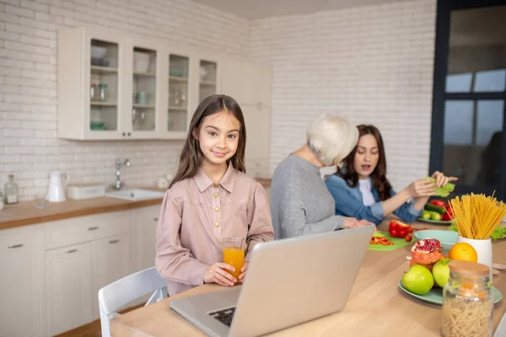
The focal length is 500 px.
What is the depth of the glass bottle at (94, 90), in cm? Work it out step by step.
Endpoints: (94, 83), (94, 100)
True span ≈ 13.9 cm
Span in pixels = 100 - 83 = 17 px
Distance = focal length · true span / span in pixels = 500 · 13.9 / 17 = 408.8 cm
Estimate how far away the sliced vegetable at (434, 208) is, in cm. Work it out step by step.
Endpoints: (424, 205), (445, 212)
True span ≈ 13.9 cm
Span in pixels = √((445 - 424)² + (212 - 205)²) = 22 px
Distance = focal length · true span / span in pixels = 500 · 13.9 / 22 = 315.9 cm
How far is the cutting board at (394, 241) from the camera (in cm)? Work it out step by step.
Endpoints: (372, 235), (414, 240)
True span ≈ 20.2 cm
Span in pixels = √((414 - 372)² + (240 - 235)²) = 42 px
Distance = focal length · true span / span in pixels = 500 · 20.2 / 42 = 240.5 cm
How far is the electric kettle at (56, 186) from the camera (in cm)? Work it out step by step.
Endpoints: (58, 170), (56, 202)
True span ≈ 24.2 cm
Span in pixels = √((58 - 56)² + (202 - 170)²) = 32 px
Distance = focal length · true span / span in pixels = 500 · 24.2 / 32 = 378.1 cm
